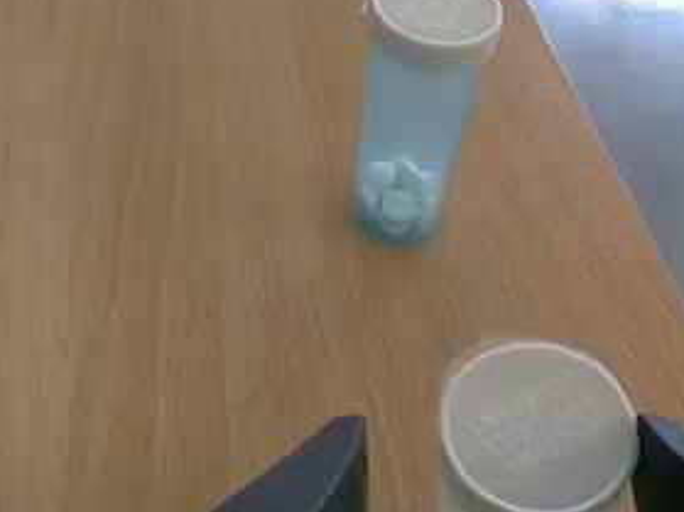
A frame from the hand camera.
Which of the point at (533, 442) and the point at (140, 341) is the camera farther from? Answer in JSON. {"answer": "point at (140, 341)"}
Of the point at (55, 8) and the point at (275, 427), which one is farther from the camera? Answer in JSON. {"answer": "point at (55, 8)"}
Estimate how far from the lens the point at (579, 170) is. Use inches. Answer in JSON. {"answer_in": 8.2}
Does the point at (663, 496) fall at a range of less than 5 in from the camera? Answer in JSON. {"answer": true}
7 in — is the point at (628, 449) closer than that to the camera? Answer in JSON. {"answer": true}
